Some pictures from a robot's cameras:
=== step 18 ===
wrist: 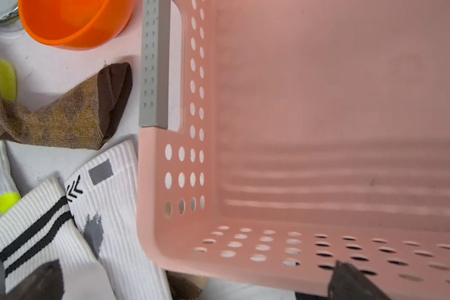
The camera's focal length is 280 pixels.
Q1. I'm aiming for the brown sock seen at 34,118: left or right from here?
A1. Left

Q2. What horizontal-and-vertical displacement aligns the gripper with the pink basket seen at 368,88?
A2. 11.2 centimeters to the right, 2.4 centimeters up

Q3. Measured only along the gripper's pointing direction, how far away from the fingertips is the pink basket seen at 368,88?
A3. Approx. 11.0 centimeters

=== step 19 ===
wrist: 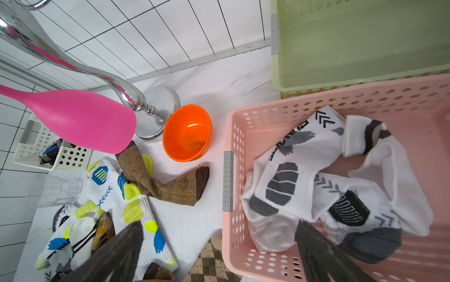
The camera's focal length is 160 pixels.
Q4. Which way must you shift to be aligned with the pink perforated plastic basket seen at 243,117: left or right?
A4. Right

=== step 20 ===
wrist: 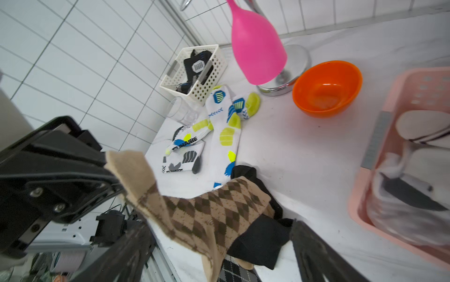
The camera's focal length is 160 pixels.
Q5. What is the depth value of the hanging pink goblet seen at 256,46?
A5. Approx. 25.4 centimeters

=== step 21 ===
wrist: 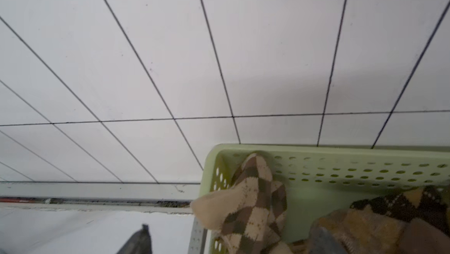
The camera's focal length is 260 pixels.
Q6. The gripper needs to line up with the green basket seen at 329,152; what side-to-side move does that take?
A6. 9.8 centimeters to the right

